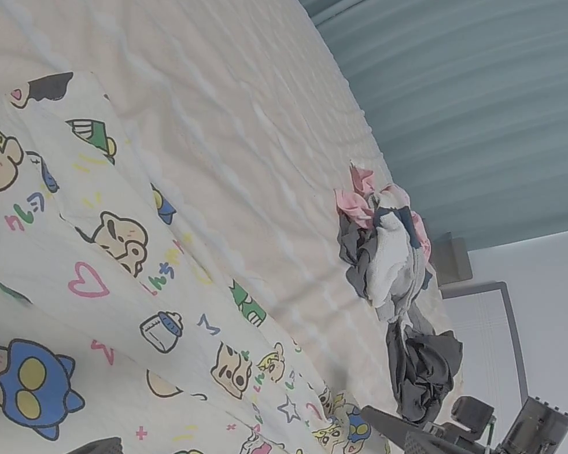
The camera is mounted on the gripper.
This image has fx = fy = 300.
Is the point at (54, 129) nearer than 3 inches to the camera or not? Reply YES or NO.

NO

Is the point at (470, 122) nearer than 100 inches to the camera or not? Reply YES or NO.

YES

Is the point at (454, 132) nearer than 90 inches to the camera or not? Reply YES or NO.

YES

Is the point at (273, 262) nearer than 8 inches to the camera or not? Reply YES or NO.

NO

Is the point at (340, 185) nearer than 20 inches to the camera or not? Reply YES or NO.

NO

Is the point at (21, 183) nearer than 10 inches to the camera or not? Reply YES or NO.

YES

Range to the point at (268, 302)? Tell me briefly.

Estimated at 11.8 inches.

